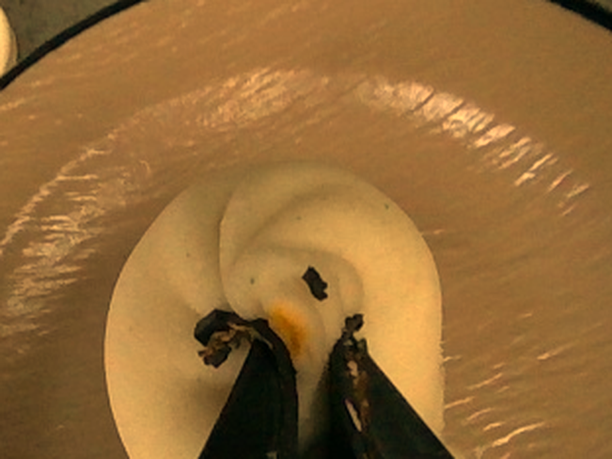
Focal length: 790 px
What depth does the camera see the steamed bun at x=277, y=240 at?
10.0 cm.
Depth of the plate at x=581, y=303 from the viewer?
17.2 cm.
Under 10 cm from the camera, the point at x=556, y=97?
No.
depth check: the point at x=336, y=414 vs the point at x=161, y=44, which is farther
The point at x=161, y=44.
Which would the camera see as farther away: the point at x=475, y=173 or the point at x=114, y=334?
The point at x=475, y=173.
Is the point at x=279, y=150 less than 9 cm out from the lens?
No.
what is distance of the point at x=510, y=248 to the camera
18.2 cm.
